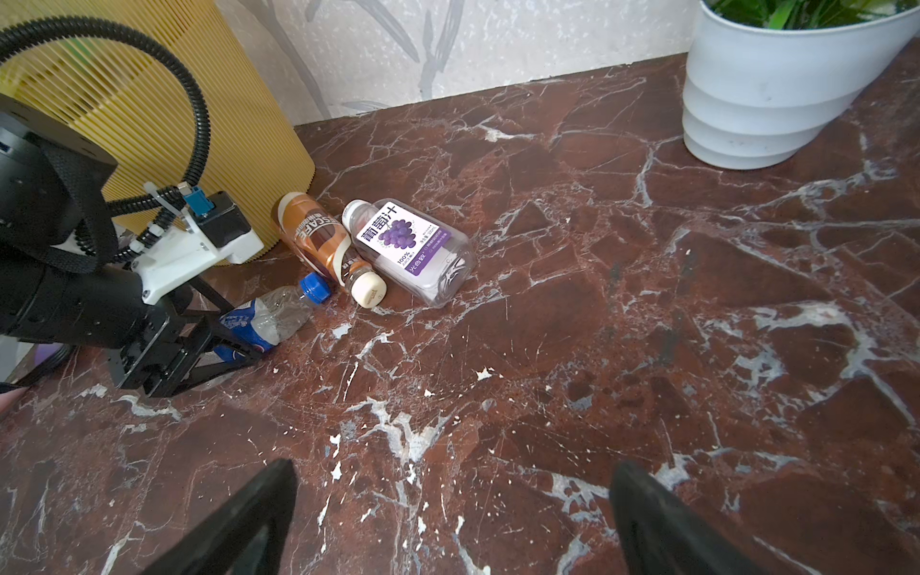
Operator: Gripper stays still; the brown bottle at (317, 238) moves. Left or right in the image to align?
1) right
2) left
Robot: 1) right
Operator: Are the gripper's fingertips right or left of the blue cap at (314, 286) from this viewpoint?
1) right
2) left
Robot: 1) right
